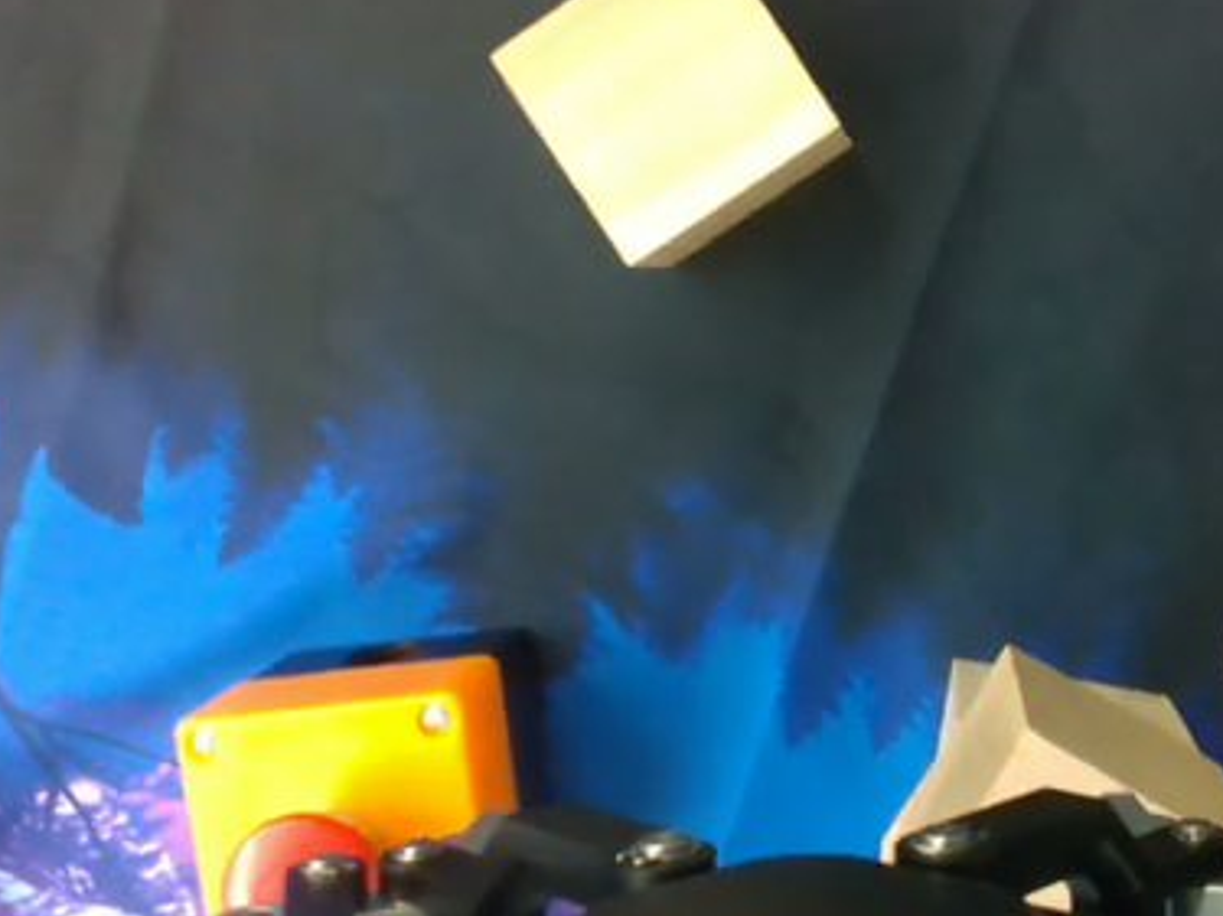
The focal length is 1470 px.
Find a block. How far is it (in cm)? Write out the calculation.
Pixel: (673, 102)
Edge pixels: (565, 168), (777, 27)
Size in pixels = sqrt((777 - 565)^2 + (168 - 27)^2) = 255 px
Physical size: about 5.9 cm
Distance = focal length * physical size / size in pixels = 1470 * 5.9 / 255 = 34.0 cm
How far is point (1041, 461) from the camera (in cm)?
40.5
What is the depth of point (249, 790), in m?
0.363
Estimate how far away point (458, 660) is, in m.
0.387
